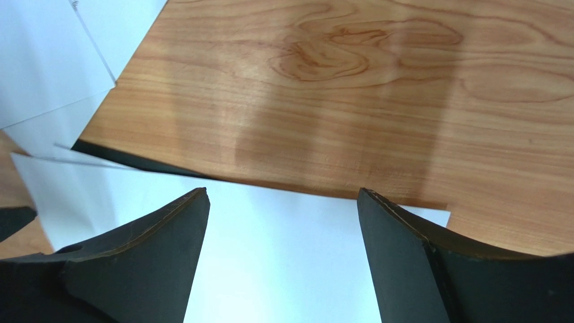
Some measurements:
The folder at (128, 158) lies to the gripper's left.
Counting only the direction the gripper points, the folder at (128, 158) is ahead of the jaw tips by 1.5 in.
